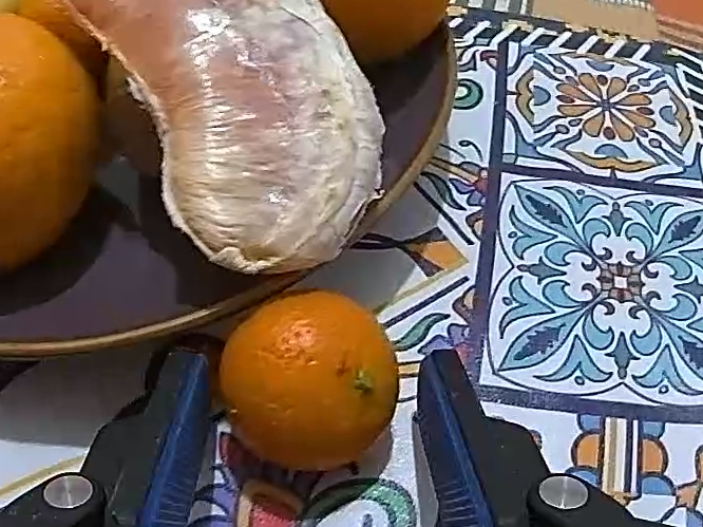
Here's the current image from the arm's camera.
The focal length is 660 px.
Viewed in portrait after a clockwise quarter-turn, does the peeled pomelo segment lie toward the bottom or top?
Top.
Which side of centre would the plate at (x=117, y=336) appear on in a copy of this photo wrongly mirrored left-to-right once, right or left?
Right.
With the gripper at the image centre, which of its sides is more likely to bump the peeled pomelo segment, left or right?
Left.
